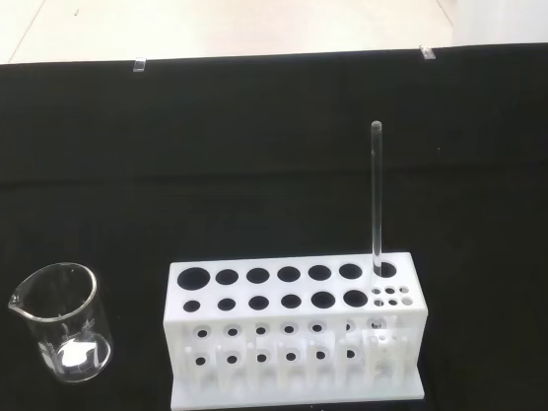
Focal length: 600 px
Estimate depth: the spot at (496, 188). 77.8cm.
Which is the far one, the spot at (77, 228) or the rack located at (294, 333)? The spot at (77, 228).
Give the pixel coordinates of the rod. (377, 197)
